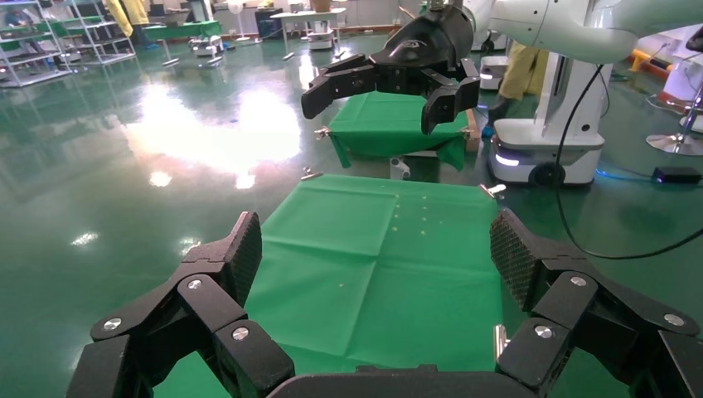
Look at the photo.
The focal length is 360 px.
The distance from the camera to the spot at (256,189) comes out to 244 centimetres.
The nearer to the camera, of the spot at (406,279) and the spot at (112,196), is the spot at (406,279).
As the crow flies, the spot at (592,162) to the spot at (406,279) is 184 centimetres.
Between the spot at (16,200) and the spot at (12,239), the one that lies farther from the camera is the spot at (16,200).
